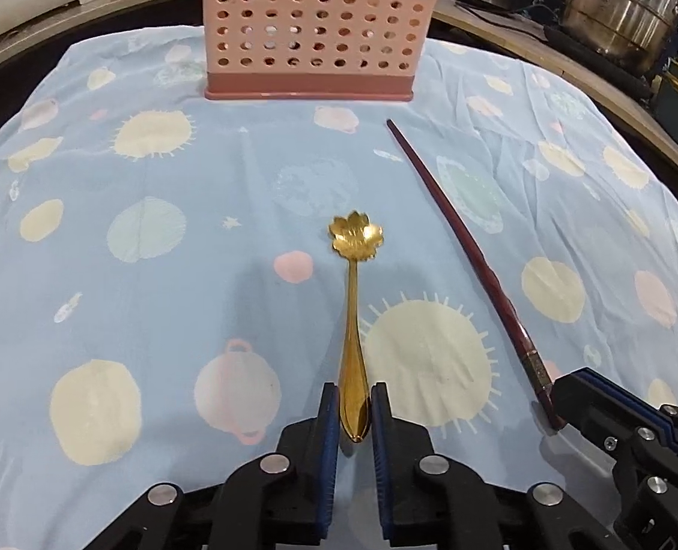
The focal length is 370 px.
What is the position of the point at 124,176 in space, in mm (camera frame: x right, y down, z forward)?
(-138, -65, 204)

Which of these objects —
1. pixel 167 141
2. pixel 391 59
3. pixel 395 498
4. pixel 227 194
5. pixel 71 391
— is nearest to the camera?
pixel 395 498

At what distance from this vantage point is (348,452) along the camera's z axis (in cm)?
12.5

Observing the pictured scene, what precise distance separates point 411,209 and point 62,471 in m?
0.221

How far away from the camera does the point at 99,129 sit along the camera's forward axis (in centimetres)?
23.5

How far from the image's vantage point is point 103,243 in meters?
0.172

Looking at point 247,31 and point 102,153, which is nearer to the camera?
point 102,153

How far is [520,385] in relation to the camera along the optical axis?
0.150 metres

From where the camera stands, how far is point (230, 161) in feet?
0.727

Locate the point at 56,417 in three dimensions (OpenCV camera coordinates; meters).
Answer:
(-0.119, 0.057, 0.113)

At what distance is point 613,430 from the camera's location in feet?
0.308

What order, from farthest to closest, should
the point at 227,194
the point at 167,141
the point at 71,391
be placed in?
1. the point at 167,141
2. the point at 227,194
3. the point at 71,391

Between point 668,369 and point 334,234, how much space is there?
0.230 m

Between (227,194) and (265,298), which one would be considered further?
(227,194)

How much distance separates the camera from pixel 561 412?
12.3 centimetres

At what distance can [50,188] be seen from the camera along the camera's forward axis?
19.0cm

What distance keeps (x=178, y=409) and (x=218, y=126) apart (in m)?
0.202

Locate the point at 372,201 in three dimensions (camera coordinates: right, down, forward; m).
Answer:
(0.019, -0.043, 0.212)

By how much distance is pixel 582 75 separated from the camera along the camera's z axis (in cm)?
50.5

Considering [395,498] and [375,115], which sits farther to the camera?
[375,115]

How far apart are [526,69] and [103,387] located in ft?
1.807

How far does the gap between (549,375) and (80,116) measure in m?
0.396

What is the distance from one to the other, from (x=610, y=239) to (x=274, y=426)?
262 mm
